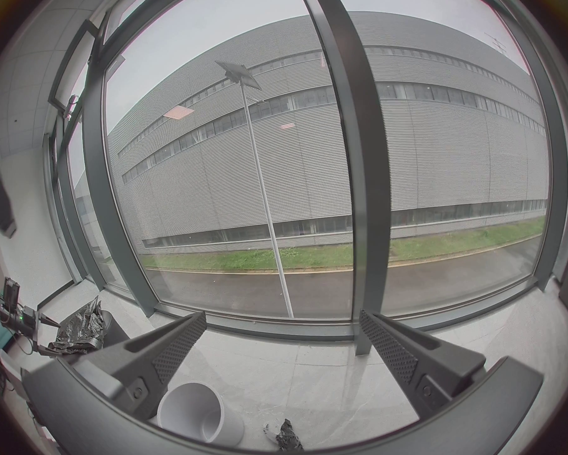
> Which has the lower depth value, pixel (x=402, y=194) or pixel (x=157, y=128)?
pixel (x=402, y=194)
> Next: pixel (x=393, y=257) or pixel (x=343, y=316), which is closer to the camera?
pixel (x=393, y=257)
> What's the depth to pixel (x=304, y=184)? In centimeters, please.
54.5 centimeters
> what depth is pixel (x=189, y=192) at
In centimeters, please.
64.8 centimeters
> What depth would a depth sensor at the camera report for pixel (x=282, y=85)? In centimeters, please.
44.0 centimeters
